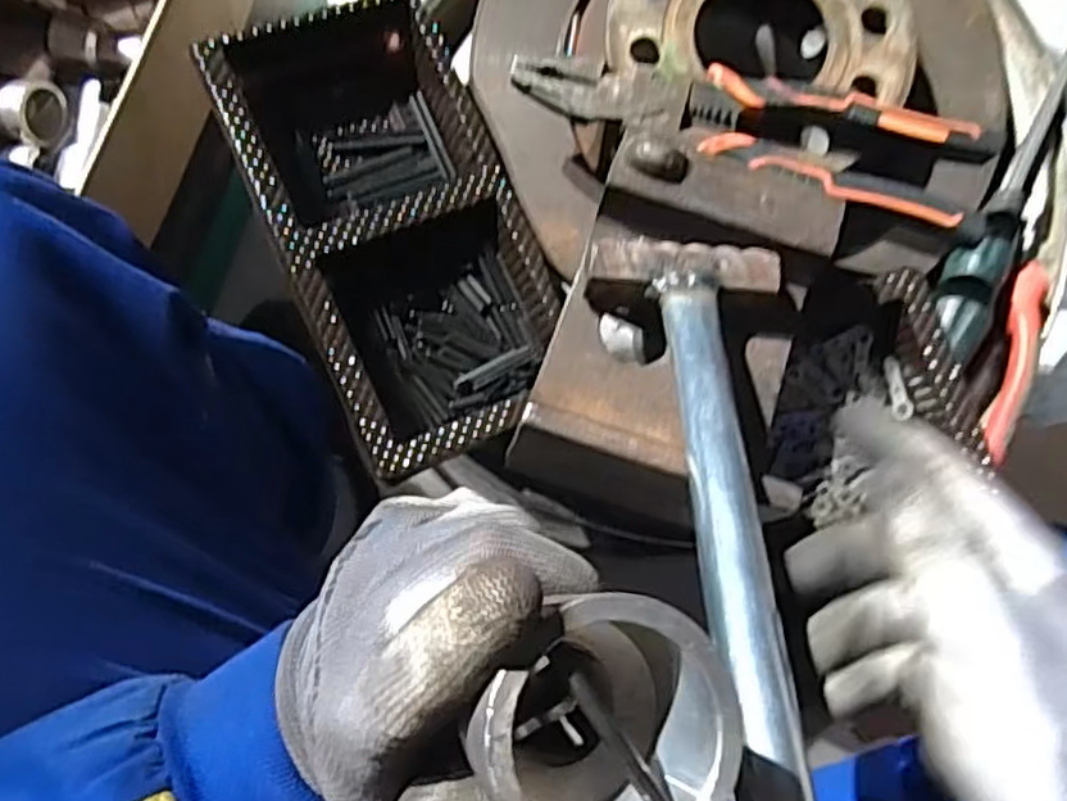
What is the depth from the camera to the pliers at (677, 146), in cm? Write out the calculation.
Opposite edges: (512, 65), (993, 155)
Real size across the line of sight ≈ 21.5 cm
Size in the image = sqrt((993 - 512)^2 + (155 - 65)^2) = 489 px
Focal length ≈ 850 px
Distance from the camera = focal length * real size / size in the image = 850 * 21.5 / 489 = 37.4 cm
